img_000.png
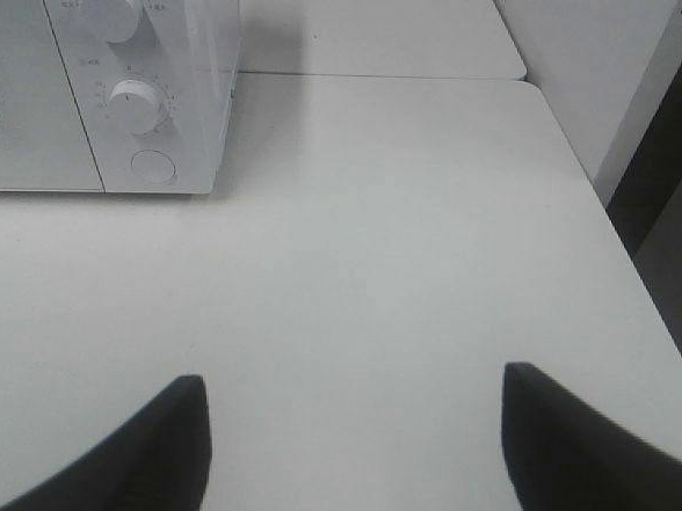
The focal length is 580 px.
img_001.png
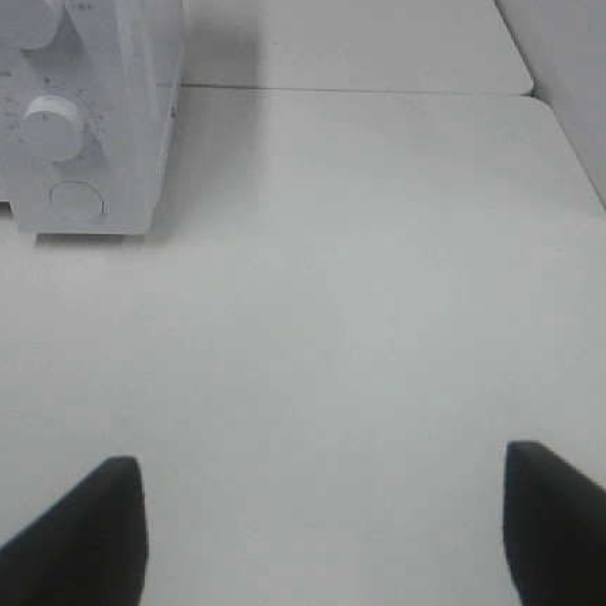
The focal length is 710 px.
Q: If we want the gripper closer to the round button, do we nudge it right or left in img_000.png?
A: Left
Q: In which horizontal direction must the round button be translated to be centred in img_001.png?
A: Right
